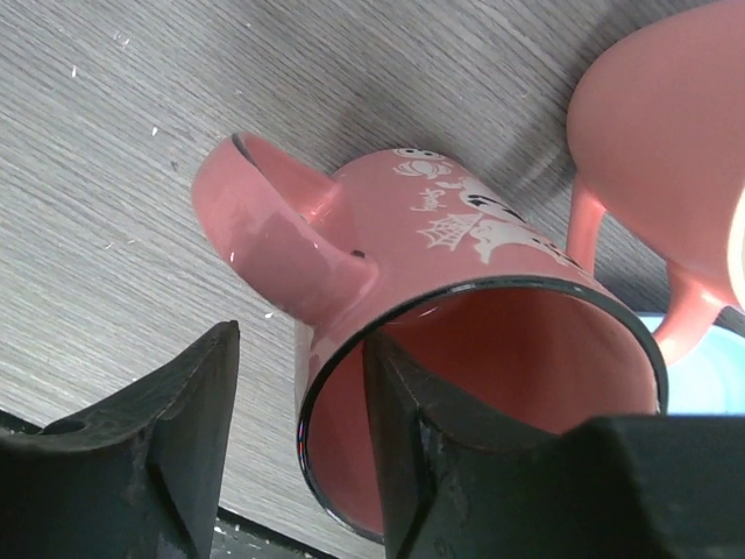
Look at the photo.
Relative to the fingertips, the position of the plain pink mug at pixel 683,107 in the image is higher.
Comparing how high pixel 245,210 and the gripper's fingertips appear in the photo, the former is higher.
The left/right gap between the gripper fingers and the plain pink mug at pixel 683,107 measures 100 millimetres right.
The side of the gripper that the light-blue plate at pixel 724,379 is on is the right.
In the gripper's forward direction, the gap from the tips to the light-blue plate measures 38 millimetres.
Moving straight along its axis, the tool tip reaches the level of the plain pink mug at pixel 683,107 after 35 millimetres.
